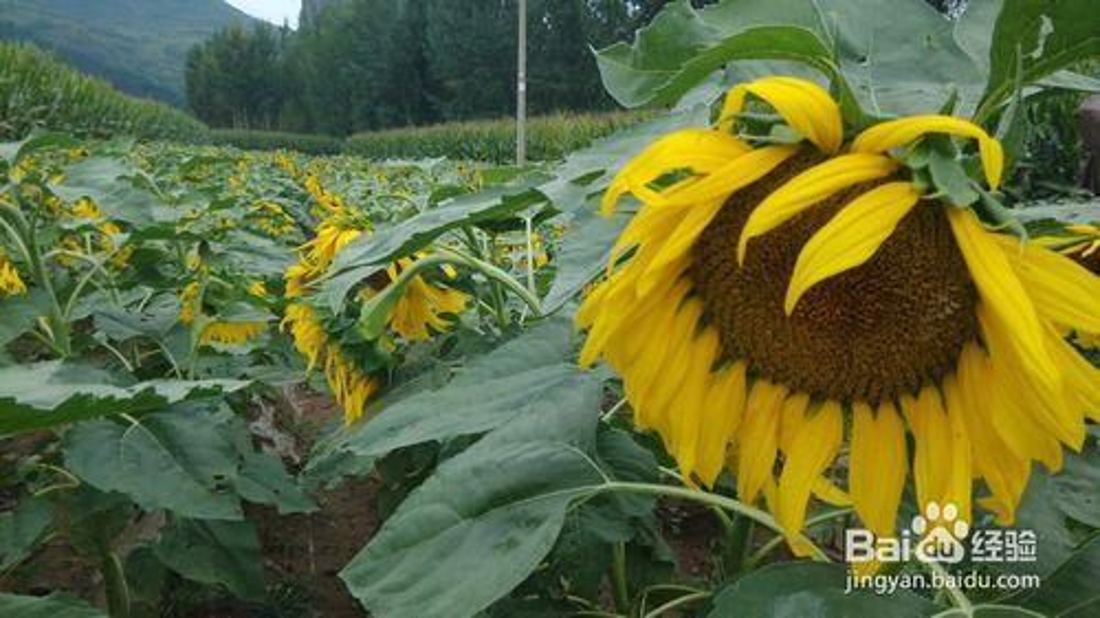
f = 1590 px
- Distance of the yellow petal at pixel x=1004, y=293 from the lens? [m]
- 0.740 meters.
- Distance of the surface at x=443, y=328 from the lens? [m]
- 1.441 meters.
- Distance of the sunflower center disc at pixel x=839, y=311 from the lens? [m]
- 0.795 meters.
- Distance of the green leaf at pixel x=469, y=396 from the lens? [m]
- 0.980 meters.
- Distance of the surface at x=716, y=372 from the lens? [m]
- 0.845 meters.
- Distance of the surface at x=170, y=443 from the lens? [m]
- 1.248 meters.
